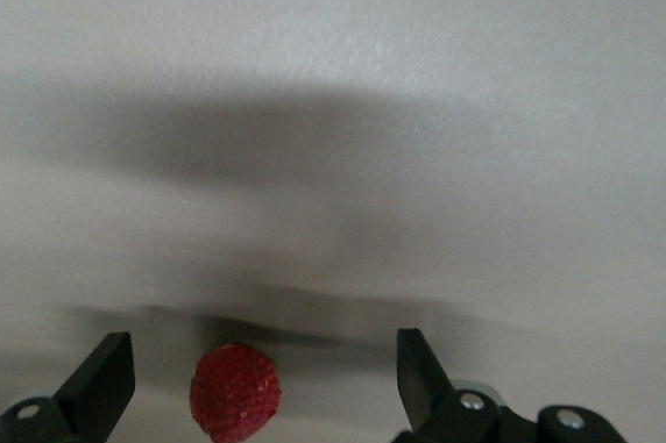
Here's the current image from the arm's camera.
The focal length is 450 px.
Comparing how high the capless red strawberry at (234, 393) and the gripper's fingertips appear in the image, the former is lower.
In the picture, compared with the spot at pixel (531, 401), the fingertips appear higher.
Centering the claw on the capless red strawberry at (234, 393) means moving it 0.010 metres to the left and 0.009 metres down.
